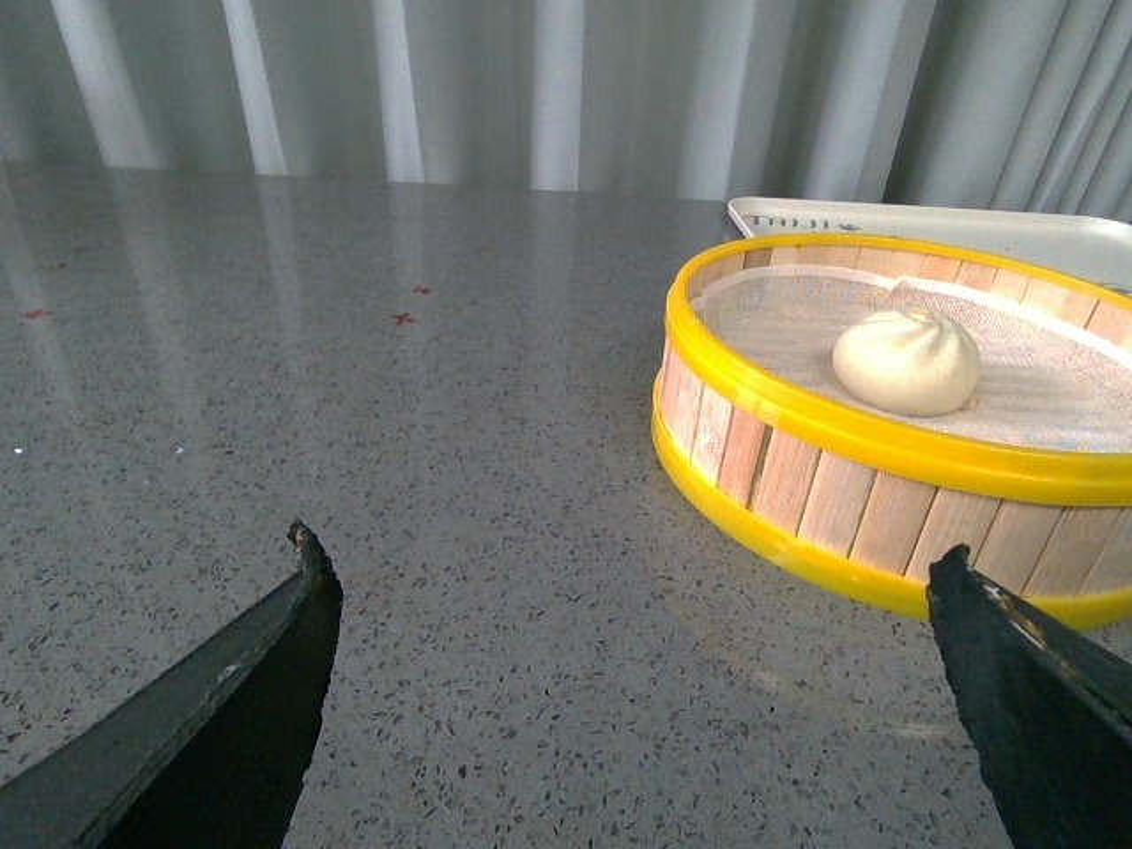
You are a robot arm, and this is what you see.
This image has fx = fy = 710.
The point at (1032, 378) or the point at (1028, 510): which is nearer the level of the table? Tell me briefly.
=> Of the point at (1032, 378) and the point at (1028, 510), the point at (1032, 378) is lower.
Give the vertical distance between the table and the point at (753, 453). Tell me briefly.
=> The point at (753, 453) is 0.038 meters above the table.
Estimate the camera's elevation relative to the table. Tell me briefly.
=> The camera is 0.170 meters above the table.
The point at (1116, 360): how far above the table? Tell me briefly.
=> Measured up from the table, the point at (1116, 360) is at 0.040 meters.
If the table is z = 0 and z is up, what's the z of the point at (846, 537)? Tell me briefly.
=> The point at (846, 537) is 0.023 meters above the table.
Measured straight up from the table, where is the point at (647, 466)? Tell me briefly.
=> Measured up from the table, the point at (647, 466) is at 0.000 meters.
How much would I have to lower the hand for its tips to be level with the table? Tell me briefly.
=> The tool tip's height over the table is 0.098 meters.
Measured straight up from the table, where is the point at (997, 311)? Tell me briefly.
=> Measured up from the table, the point at (997, 311) is at 0.040 meters.
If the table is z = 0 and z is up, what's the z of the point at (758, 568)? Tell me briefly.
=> The point at (758, 568) is 0.000 meters above the table.
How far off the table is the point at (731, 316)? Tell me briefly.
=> Relative to the table, the height of the point at (731, 316) is 0.036 meters.
